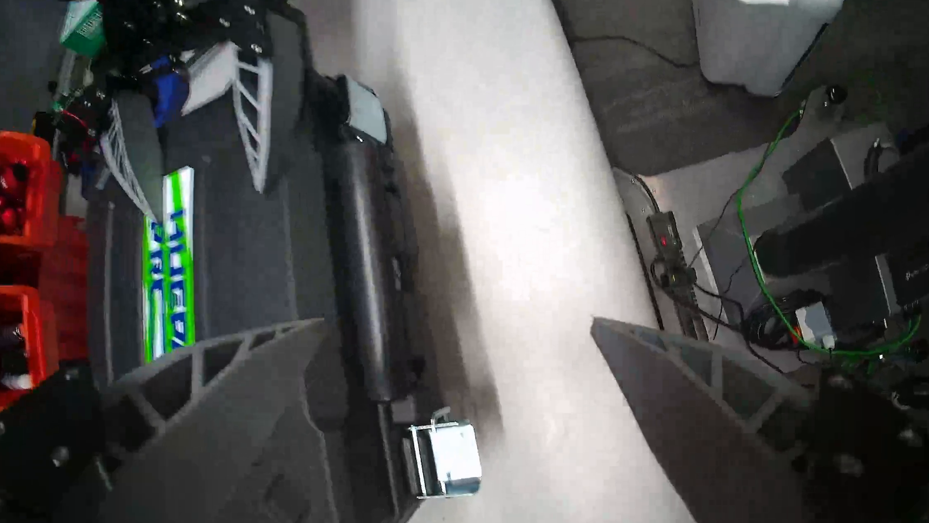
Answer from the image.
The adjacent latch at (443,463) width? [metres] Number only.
0.035

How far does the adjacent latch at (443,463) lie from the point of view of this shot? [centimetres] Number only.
18.8

